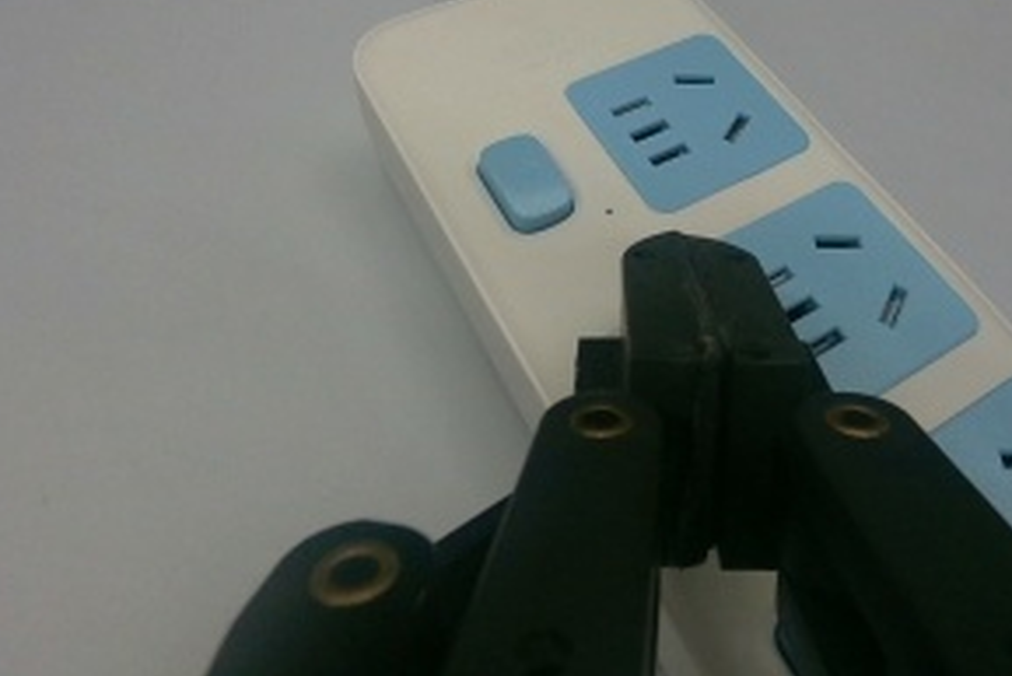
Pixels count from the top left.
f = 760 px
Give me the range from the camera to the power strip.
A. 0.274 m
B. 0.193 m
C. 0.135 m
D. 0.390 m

C

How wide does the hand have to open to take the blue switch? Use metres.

0.012 m

